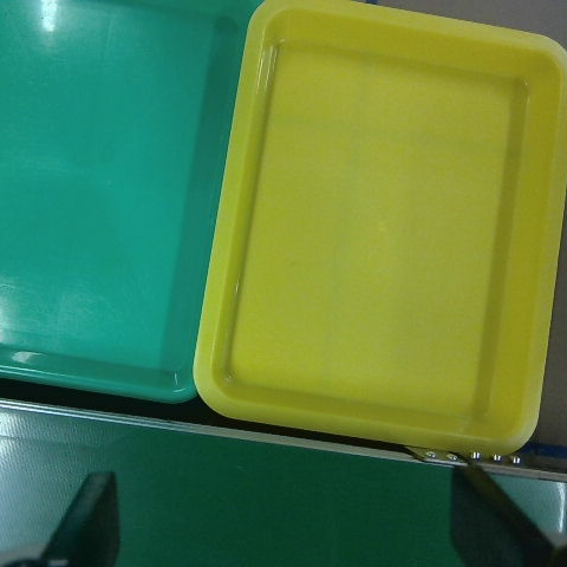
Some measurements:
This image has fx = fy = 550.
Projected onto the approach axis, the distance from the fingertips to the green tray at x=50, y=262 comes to 28.0 cm.
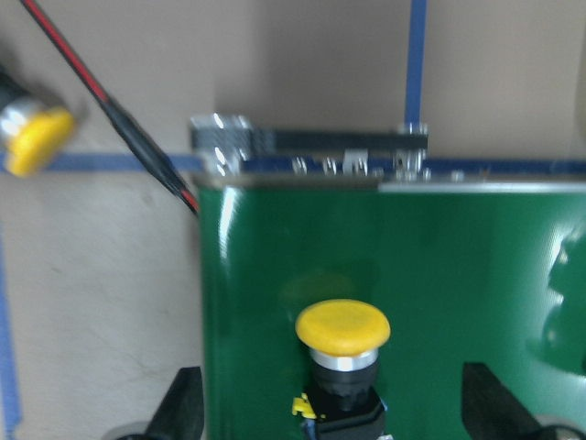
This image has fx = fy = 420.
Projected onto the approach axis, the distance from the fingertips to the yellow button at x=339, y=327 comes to 5.9 cm.
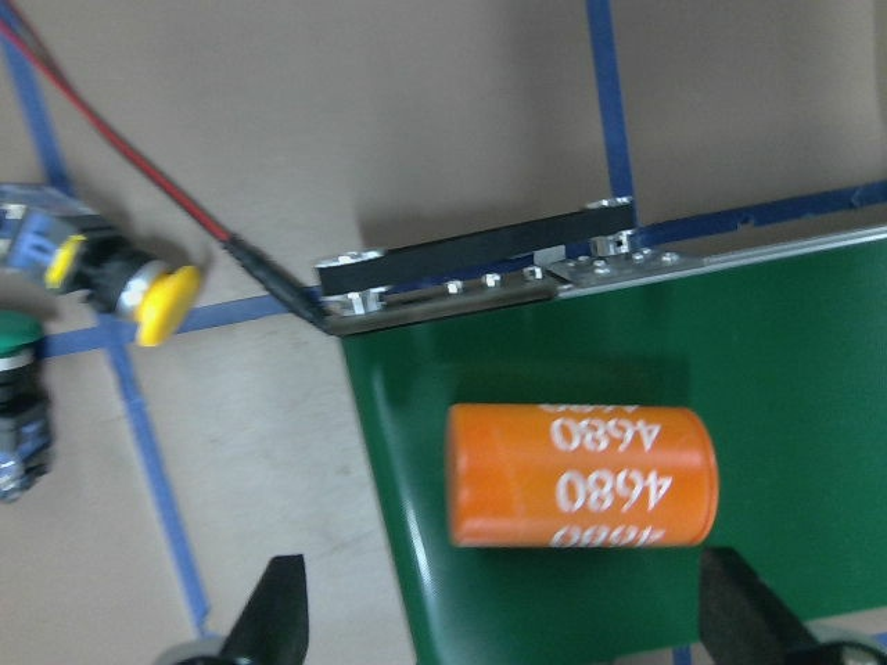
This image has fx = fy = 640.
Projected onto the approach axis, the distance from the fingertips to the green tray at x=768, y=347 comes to 7.5 cm.
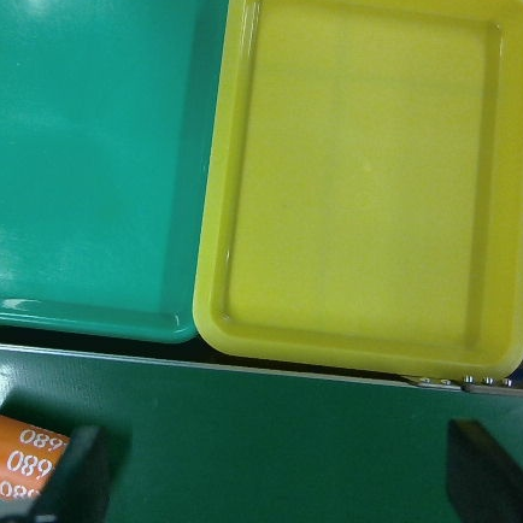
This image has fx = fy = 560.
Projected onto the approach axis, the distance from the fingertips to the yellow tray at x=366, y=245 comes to 30.8 cm.
